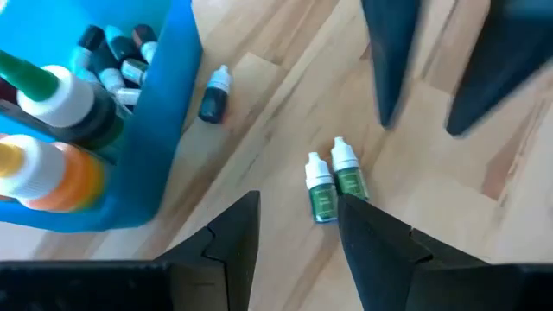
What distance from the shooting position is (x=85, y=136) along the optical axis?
0.485 feet

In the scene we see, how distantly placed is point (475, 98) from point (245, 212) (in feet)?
0.32

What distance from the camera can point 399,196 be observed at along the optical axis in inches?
7.65

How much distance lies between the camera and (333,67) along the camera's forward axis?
0.23 meters

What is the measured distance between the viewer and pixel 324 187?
0.18m

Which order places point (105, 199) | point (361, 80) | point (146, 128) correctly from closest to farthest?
point (105, 199)
point (146, 128)
point (361, 80)

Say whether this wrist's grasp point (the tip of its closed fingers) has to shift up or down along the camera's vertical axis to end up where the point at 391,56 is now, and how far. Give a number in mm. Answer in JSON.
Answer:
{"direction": "up", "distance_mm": 58}

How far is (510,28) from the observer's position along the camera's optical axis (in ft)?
0.31

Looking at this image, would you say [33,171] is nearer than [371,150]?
Yes

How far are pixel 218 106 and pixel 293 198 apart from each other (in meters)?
0.09

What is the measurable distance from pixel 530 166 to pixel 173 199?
0.26 m

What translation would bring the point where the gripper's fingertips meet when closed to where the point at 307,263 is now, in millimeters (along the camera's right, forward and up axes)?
(9, 76, -51)

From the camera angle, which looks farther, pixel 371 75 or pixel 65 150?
pixel 371 75

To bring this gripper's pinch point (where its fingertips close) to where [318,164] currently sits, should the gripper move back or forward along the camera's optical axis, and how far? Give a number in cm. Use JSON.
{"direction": "forward", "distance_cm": 8.3}

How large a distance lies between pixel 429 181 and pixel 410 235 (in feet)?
0.47

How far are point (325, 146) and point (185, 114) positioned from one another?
0.380ft

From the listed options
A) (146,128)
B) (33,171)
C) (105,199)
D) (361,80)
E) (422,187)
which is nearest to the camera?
(33,171)

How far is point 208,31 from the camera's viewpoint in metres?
0.26

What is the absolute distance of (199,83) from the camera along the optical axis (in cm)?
24.0

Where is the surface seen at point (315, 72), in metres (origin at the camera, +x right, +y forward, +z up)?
(0.031, 0.233, 0.071)

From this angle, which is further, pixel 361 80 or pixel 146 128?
pixel 361 80

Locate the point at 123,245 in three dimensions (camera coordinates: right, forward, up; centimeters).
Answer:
(-11.2, 20.0, -6.4)

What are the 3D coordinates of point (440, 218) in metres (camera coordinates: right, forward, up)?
(0.109, 0.187, -0.041)

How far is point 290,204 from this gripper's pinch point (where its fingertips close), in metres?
0.09

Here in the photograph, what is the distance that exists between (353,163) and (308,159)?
0.04 meters

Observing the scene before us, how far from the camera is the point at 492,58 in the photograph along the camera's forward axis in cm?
10.1

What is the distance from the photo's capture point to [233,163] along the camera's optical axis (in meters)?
0.21
